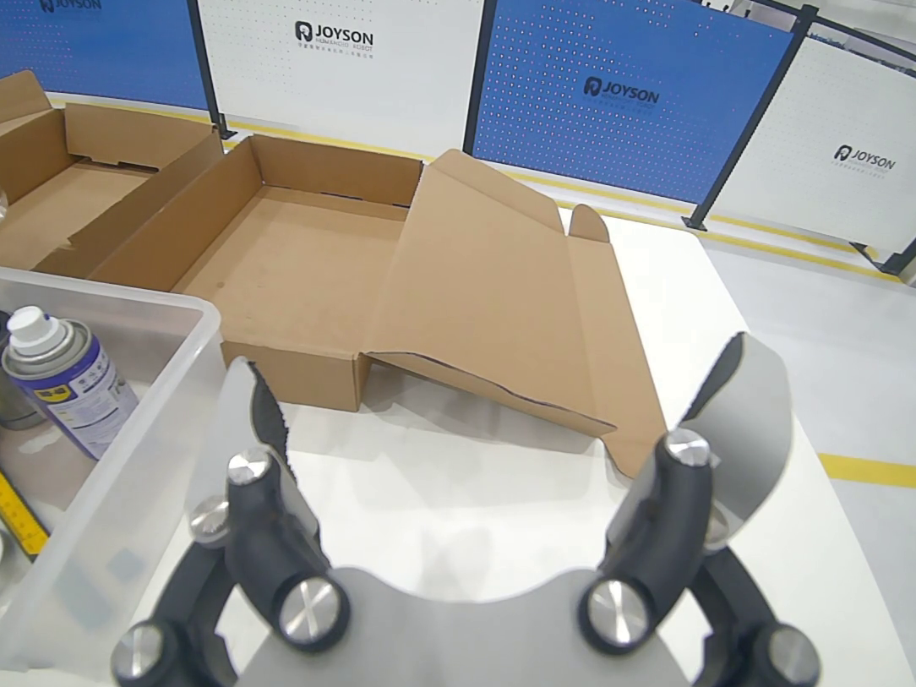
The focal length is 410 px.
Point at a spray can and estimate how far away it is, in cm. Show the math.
Position in the image: (57, 361)
Edge pixels: (38, 402), (99, 342)
Size in the image = √((99 - 38)² + (402 - 342)²) = 86 px
True size ≈ 4.5 cm
Depth = focal length × true size / size in the image = 410 × 4.5 / 86 = 21.5 cm
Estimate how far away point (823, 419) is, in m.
1.493
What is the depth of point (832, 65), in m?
1.818
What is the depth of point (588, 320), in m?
0.427
